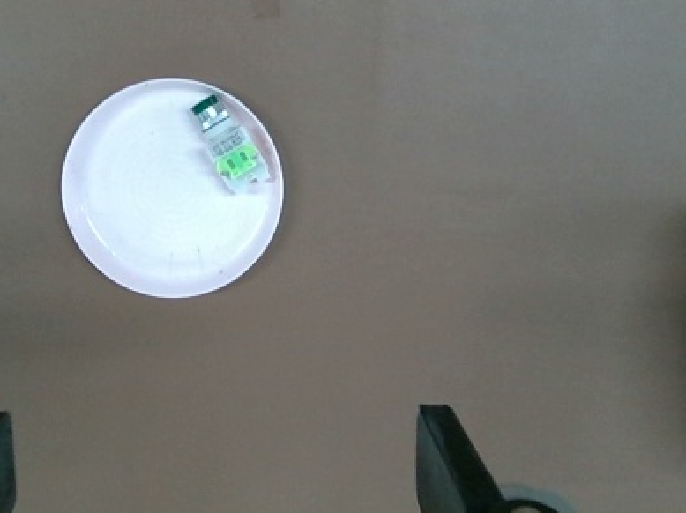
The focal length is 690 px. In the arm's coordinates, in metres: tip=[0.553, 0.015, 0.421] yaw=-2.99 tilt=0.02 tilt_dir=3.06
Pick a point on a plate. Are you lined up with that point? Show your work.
Plate: pixel (154, 217)
Where the gripper would land: (244, 192)
Error right in the image ≈ -0.077 m
Error up in the image ≈ -0.021 m
Image right, in the arm's axes = (cos(yaw), sin(yaw)) = (cos(-2.99), sin(-2.99)) = (-0.989, -0.151)
Image up, in the arm's axes = (-sin(yaw), cos(yaw)) = (0.151, -0.989)
Move = error right * image right + error up * image up = -0.077 * (-0.989, -0.151) + (-0.021) * (0.151, -0.989) = (0.073, 0.032) m
New position = tip + move = (0.553, 0.015) + (0.073, 0.032) = (0.626, 0.047) m
Distance to move = sqrt(0.073^2 + 0.032^2) = 0.080 m
Lined up (within 0.02 m)? 0.080 >= 0.02, so no
